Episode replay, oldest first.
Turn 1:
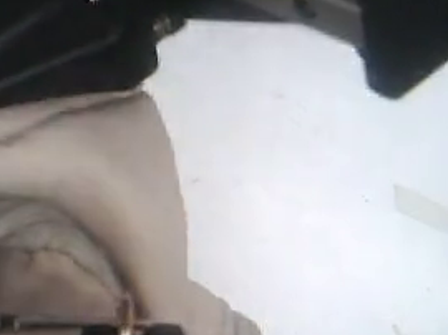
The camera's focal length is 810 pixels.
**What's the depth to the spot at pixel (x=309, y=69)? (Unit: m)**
0.521m

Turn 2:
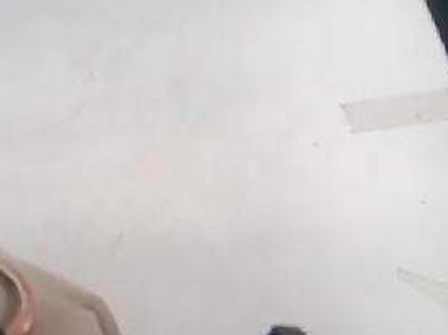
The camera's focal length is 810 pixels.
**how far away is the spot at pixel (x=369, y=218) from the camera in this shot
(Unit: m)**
0.373m

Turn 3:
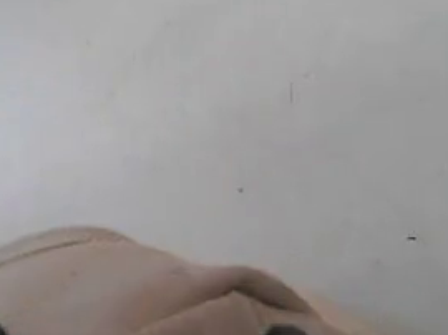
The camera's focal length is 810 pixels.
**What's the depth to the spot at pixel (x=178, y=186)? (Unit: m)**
0.368m

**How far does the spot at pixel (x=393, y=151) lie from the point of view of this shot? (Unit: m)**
0.317m

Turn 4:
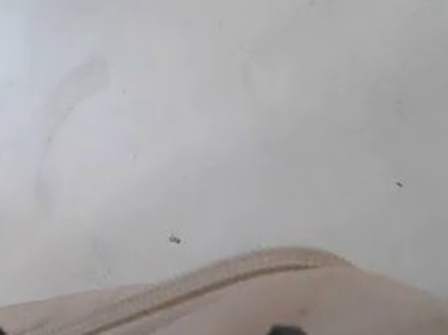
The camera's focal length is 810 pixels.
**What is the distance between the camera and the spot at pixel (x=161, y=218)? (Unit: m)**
0.404m

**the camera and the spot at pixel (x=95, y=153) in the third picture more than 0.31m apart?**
yes

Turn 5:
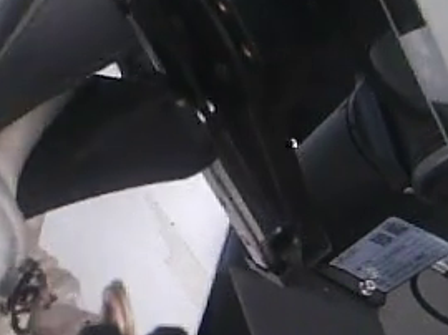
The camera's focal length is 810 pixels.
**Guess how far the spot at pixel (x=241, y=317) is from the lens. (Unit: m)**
0.469m

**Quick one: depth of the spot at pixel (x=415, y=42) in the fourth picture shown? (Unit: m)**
0.342m

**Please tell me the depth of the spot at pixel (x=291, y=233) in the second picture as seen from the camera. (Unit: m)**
0.371m

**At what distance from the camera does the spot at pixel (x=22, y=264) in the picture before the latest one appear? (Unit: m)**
0.465m

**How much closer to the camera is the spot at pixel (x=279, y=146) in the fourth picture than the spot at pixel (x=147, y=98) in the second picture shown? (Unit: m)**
0.065m

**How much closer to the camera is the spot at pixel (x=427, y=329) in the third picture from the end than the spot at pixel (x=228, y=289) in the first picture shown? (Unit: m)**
0.096m

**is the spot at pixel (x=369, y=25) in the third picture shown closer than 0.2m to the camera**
no

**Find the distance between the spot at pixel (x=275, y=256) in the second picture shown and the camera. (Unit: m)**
0.363m

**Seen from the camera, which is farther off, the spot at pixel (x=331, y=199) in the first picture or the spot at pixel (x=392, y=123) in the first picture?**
the spot at pixel (x=392, y=123) in the first picture

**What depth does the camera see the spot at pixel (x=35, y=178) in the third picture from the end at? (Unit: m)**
0.424m

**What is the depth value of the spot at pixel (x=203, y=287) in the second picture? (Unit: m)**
0.356m

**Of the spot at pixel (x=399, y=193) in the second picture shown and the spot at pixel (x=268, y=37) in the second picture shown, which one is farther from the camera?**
the spot at pixel (x=268, y=37) in the second picture shown

